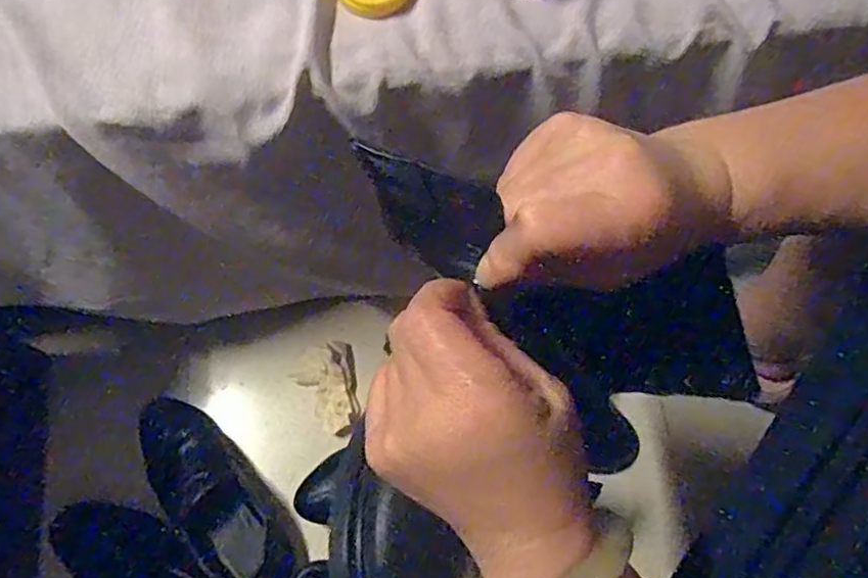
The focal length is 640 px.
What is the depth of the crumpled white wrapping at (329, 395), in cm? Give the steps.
Endpoints: (332, 341), (333, 437)
Actual size ≈ 12.3 cm
Size in pixels = √((333 - 332)² + (437 - 341)²) = 96 px
Depth = focal length · actual size / size in pixels = 640 · 12.3 / 96 = 82.0 cm
